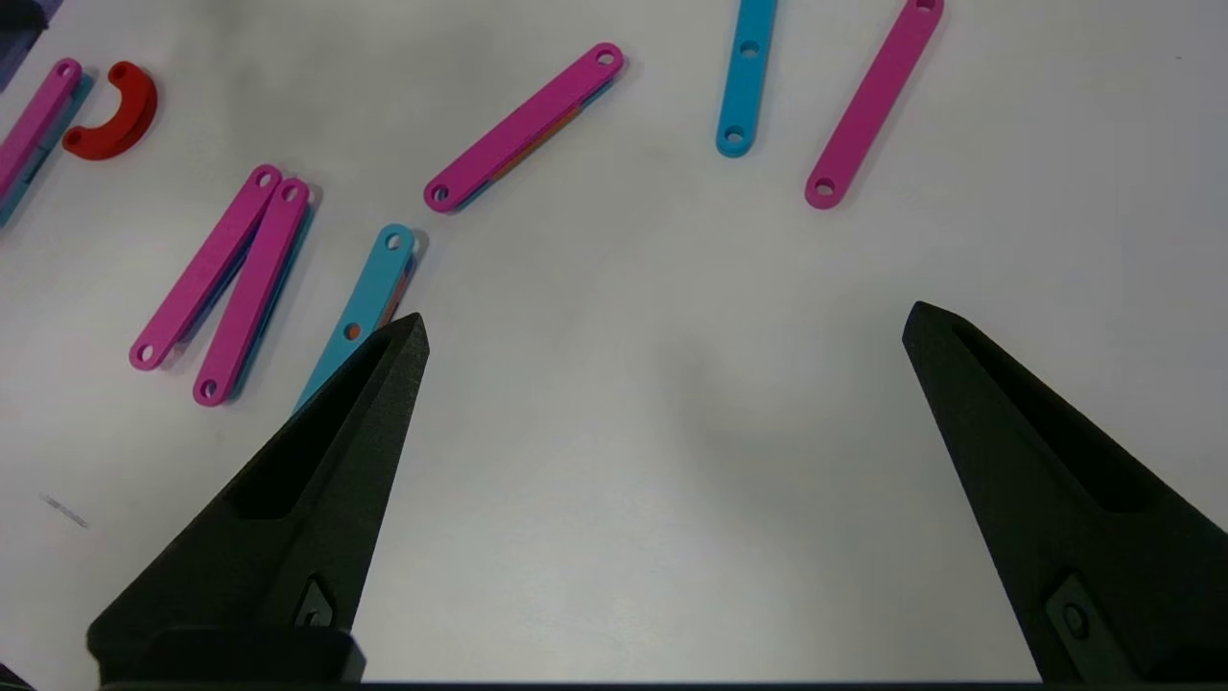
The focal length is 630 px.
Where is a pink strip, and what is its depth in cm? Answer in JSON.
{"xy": [578, 83], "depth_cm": 32.4}
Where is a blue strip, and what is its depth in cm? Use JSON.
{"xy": [752, 70], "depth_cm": 31.4}
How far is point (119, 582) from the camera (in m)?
0.31
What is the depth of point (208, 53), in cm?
39.2
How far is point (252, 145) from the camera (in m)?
0.37
